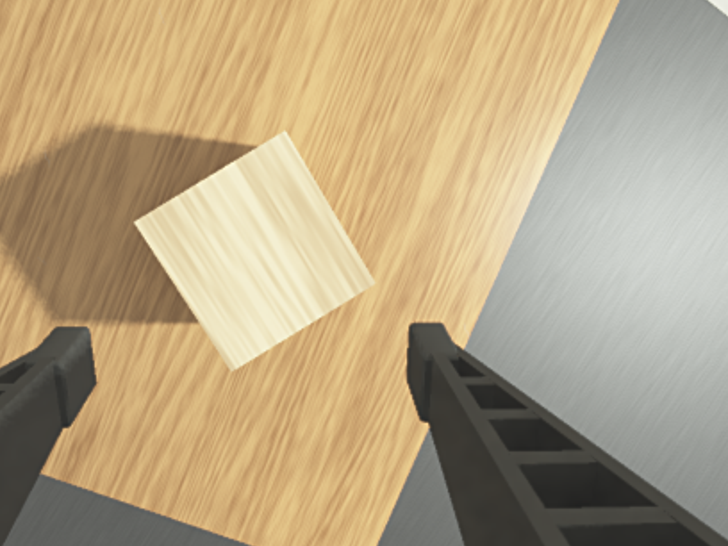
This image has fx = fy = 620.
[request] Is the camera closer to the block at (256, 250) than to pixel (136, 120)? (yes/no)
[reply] Yes.
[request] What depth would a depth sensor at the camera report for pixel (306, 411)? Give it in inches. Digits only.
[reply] 12.1
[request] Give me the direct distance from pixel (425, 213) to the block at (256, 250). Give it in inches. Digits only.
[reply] 4.6
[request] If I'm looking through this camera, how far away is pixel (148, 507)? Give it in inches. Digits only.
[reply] 11.8
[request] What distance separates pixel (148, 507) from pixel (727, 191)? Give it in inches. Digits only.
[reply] 13.0
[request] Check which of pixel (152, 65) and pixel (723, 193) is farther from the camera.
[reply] pixel (723, 193)
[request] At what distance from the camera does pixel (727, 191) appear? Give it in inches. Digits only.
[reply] 13.1
